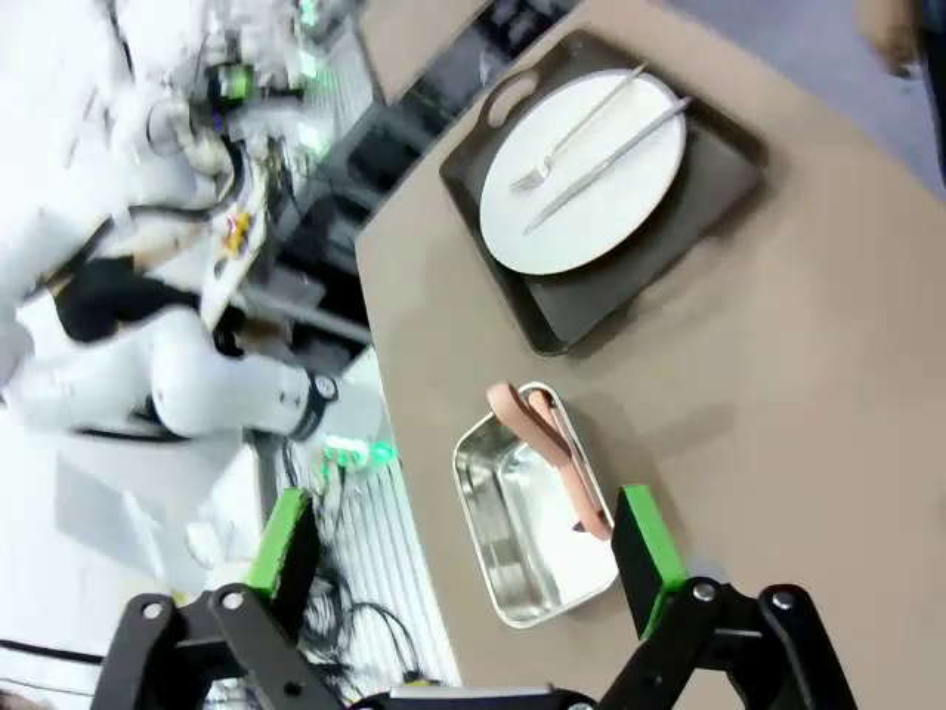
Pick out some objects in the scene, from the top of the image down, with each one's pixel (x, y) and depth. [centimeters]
dark gray tray: [723, 163], 42.8 cm
silver knife: [589, 178], 52.6 cm
silver fork: [532, 179], 59.2 cm
white plate: [608, 212], 49.2 cm
metal container with handle: [532, 515], 47.1 cm

